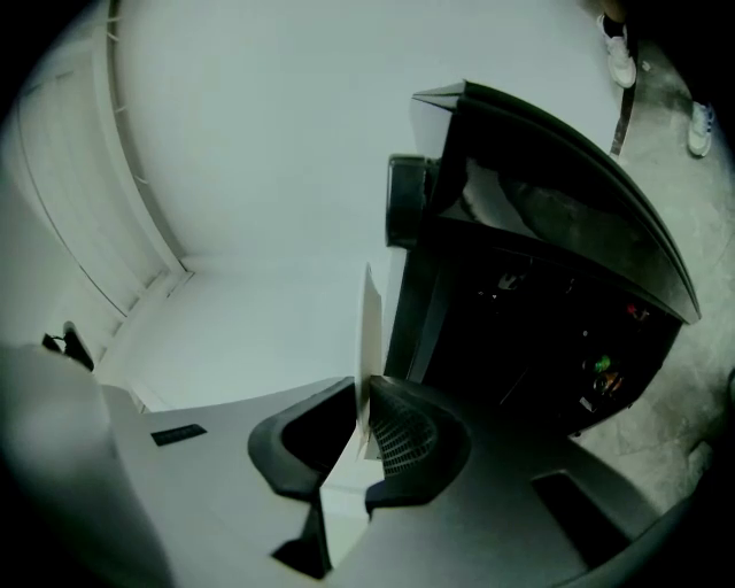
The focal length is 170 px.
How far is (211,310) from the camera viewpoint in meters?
0.93

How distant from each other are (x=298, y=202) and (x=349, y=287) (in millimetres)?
530

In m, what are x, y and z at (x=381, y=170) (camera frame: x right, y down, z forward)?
(0.056, -0.454, 0.567)

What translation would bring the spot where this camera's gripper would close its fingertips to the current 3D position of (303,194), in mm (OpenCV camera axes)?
(-271, -485, 576)

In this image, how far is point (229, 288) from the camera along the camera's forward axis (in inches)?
41.03

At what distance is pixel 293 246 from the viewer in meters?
0.90

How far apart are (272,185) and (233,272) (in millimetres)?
806

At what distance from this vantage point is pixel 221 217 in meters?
0.82

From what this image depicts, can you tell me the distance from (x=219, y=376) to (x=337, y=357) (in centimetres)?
62.0

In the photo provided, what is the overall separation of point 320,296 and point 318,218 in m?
0.43

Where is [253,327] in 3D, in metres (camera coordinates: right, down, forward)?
(-0.628, 0.197, 0.850)

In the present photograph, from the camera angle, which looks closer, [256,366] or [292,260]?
[256,366]

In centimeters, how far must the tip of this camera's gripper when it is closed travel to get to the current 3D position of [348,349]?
71.2

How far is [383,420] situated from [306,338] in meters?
0.81

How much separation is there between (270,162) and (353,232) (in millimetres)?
489

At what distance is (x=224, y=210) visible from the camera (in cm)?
78.6

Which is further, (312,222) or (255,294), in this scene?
(255,294)

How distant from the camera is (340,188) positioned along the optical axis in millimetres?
645

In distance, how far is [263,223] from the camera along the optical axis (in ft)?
2.69

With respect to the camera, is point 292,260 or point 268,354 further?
point 292,260

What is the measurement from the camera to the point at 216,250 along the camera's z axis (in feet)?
3.42

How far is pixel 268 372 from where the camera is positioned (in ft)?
2.29

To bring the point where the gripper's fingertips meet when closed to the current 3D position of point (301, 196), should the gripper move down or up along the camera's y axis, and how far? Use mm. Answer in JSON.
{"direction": "up", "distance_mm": 480}

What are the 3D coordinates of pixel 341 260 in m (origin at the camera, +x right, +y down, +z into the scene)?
(-0.135, -0.173, 0.914)
